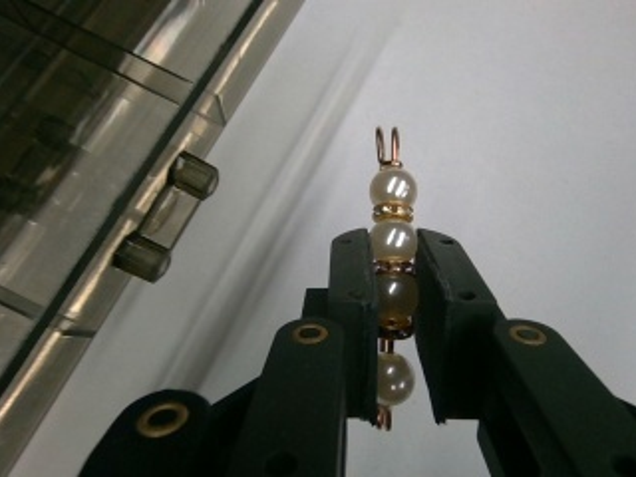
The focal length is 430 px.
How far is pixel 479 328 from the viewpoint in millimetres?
73

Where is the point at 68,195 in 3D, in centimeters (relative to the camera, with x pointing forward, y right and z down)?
(16.4, -9.0, -1.6)

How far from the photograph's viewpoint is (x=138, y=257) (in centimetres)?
11.1

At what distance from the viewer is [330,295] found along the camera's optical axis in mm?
79

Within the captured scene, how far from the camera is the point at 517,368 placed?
0.060 meters

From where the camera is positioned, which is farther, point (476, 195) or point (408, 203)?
point (476, 195)

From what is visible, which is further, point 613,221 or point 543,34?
point 543,34

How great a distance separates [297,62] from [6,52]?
4.02 inches

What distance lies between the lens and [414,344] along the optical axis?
160 mm

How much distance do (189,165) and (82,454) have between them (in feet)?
0.351

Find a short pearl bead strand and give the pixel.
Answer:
[392,239]

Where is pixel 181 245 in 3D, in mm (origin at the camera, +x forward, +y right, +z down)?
(169, -51, 3)

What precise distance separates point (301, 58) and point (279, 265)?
0.305 ft

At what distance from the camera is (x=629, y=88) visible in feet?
0.634

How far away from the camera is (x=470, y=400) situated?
0.076 m

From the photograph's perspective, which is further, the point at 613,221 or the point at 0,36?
the point at 613,221

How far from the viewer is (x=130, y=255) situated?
0.364 feet

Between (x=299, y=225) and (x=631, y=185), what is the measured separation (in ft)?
0.486
